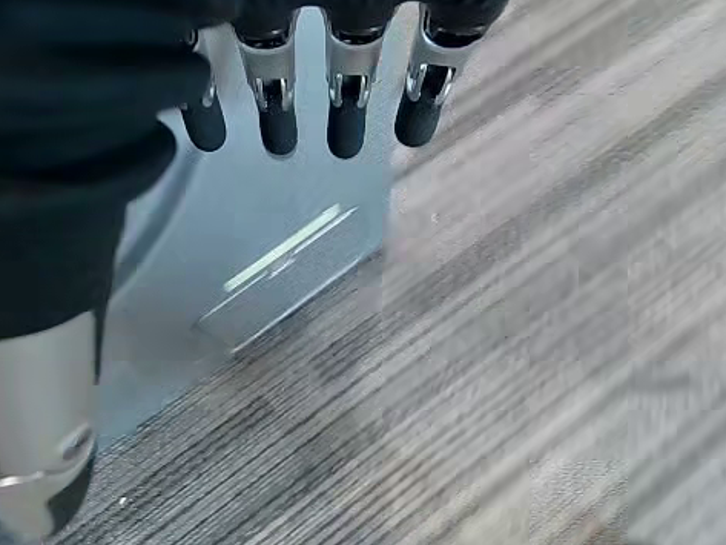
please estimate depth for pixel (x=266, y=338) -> Pixel (x=266, y=338) is at a depth of 41 cm.
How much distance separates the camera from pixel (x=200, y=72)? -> Seen from the camera, pixel (x=200, y=72) lies at a depth of 7 cm.
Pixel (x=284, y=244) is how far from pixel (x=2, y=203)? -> The distance from pixel (x=2, y=203) to pixel (x=284, y=244) is 27 cm.
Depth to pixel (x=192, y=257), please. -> The distance from the camera to pixel (x=192, y=257) is 26 cm.
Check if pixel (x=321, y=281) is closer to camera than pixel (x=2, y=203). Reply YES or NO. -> NO
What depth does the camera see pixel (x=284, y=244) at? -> The camera is separated from pixel (x=284, y=244) by 32 cm.
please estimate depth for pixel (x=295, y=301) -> The z-distance from the camera to pixel (x=295, y=301) is 41 cm.
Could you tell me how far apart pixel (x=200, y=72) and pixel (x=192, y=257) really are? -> Between pixel (x=200, y=72) and pixel (x=192, y=257), the distance is 21 cm.
